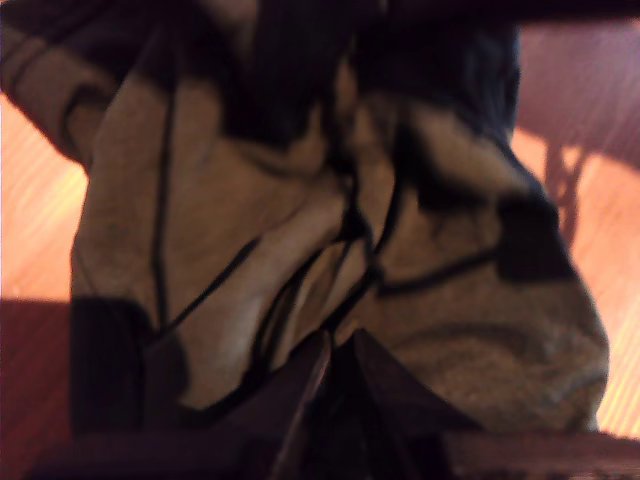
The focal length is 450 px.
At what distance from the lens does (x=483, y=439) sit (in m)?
0.06

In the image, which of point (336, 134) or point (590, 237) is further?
point (590, 237)

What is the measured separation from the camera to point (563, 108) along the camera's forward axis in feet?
0.58

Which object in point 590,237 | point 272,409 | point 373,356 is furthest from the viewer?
point 590,237

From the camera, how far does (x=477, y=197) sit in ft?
0.43

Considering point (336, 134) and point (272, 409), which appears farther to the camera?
point (336, 134)

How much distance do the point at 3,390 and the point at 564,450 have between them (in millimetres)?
124

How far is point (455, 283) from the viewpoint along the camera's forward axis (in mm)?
134

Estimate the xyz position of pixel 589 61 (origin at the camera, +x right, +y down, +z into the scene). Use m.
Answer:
(0.104, -0.075, 0.182)

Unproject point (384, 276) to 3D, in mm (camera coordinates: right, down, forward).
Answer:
(16, 8, 133)

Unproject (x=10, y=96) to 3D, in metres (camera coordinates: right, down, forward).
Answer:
(-0.084, -0.040, 0.119)

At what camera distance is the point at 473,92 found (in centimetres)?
13.1

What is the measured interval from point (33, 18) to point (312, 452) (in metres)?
0.13

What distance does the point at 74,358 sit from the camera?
0.373 ft

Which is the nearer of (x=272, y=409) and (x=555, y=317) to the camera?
(x=272, y=409)

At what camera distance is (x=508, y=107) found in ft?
0.47

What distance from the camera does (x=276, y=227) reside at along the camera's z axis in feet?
0.41

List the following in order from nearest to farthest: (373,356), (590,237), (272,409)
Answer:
(272,409) < (373,356) < (590,237)

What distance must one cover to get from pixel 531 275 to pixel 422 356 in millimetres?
40

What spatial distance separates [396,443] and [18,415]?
0.10 meters

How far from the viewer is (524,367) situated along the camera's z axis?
129mm

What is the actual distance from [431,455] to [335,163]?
88 mm

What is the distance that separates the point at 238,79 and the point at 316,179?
3.4 centimetres
